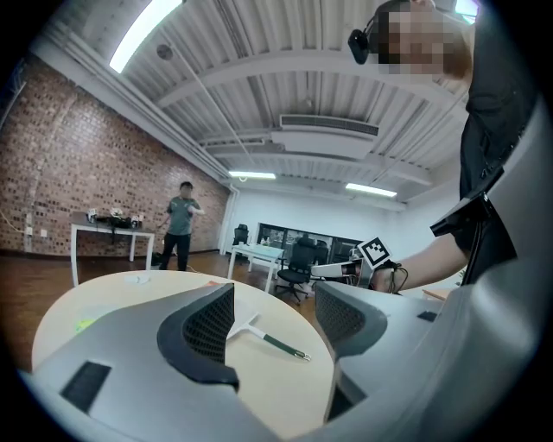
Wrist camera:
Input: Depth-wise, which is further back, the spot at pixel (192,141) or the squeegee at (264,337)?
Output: spot at pixel (192,141)
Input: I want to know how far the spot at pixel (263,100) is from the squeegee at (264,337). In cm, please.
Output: 247
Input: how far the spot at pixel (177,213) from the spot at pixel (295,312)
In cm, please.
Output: 198
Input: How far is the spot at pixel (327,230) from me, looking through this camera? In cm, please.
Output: 408
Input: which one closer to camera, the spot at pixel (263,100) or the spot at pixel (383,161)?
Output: spot at pixel (263,100)
